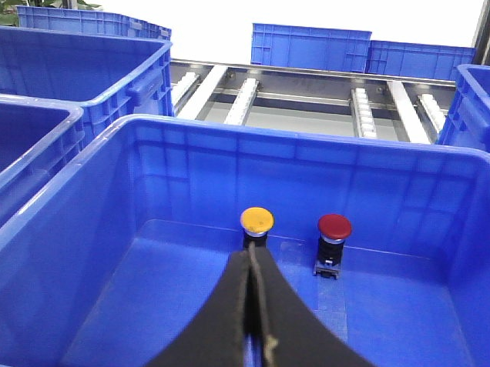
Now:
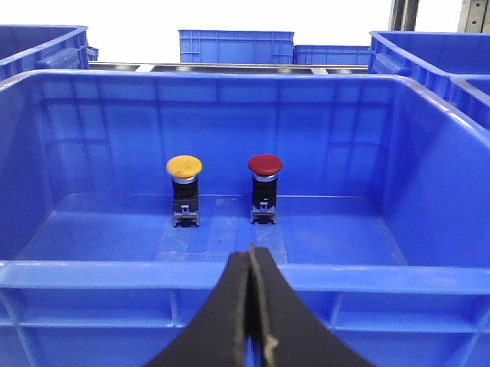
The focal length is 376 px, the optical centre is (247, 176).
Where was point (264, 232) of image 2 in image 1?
[326, 288]
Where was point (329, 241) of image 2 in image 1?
[390, 308]
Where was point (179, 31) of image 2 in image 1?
[253, 25]
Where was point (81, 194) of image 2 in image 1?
[159, 220]
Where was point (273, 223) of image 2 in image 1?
[335, 278]
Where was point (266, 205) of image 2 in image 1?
[330, 263]
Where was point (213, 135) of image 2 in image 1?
[285, 186]
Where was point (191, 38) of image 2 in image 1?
[264, 32]
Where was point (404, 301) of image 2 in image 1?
out of view
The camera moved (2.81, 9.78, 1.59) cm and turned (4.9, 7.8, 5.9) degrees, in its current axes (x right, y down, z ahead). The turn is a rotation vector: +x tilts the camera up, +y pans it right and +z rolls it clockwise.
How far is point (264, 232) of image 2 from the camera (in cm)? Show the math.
Match in image 1: (326, 288)
Lens distortion: small
Corrected for the turn = (326, 288) rotated by (-4.9, -7.8, -5.9) degrees = (288, 315)
Shift in y = 315 - 232 = 83 px
Pixels from centre = 315 - 176 = 139 px
Depth = (focal length × move down - pixels from centre × move ahead) / shift = (376 × 9.78 - 139 × 1.59) / 83 = (3677.28 - 221.01) / 83 = 3456.27 / 83 = 41.6 cm
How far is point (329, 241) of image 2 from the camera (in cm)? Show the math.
Match in image 1: (390, 308)
Lens distortion: small
Corrected for the turn = (390, 308) rotated by (-4.9, -7.8, -5.9) degrees = (352, 326)
Shift in y = 326 - 241 = 85 px
Pixels from centre = 326 - 176 = 150 px
Depth = (focal length × move down - pixels from centre × move ahead) / shift = (376 × 9.78 - 150 × 1.59) / 85 = (3677.28 - 238.5) / 85 = 3438.78 / 85 = 40.5 cm
